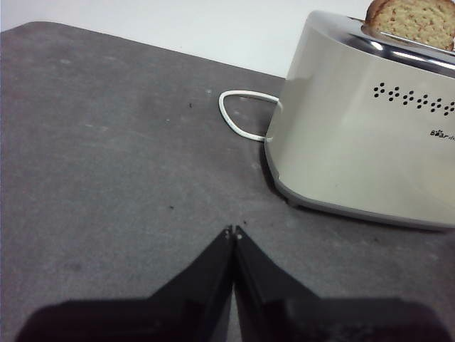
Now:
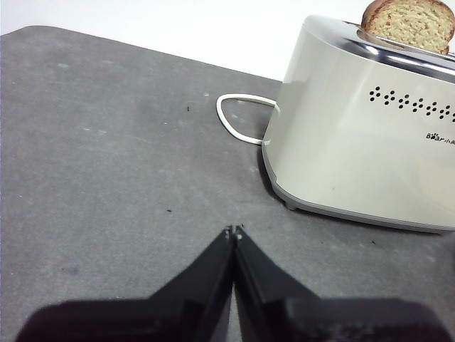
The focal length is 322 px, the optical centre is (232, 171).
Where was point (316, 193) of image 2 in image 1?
[319, 190]
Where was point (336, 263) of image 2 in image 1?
[339, 261]
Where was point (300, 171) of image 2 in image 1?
[303, 168]
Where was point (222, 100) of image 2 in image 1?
[225, 97]
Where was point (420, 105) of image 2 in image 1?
[425, 102]
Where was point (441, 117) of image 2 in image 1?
[446, 113]
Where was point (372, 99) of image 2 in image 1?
[376, 95]
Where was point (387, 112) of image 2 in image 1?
[391, 109]
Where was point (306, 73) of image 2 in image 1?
[310, 69]
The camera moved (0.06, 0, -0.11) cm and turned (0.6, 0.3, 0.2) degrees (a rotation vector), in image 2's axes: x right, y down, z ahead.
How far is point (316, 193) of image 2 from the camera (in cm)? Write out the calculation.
Same point in image 1: (319, 190)
Lens distortion: small
Without the rotation = (319, 190) rotated by (-0.6, -0.3, -0.2) degrees = (317, 193)
Disparity in x = 317 − 316 = 1 px, too small to triangulate
Depth by eye ≈ 33.2 cm
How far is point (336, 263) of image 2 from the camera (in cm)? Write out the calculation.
Same point in image 1: (339, 261)
Lens distortion: small
Without the rotation = (339, 261) rotated by (-0.6, -0.3, -0.2) degrees = (338, 264)
Disparity in x = 338 − 336 = 2 px, too small to triangulate
Depth by eye ≈ 30.7 cm
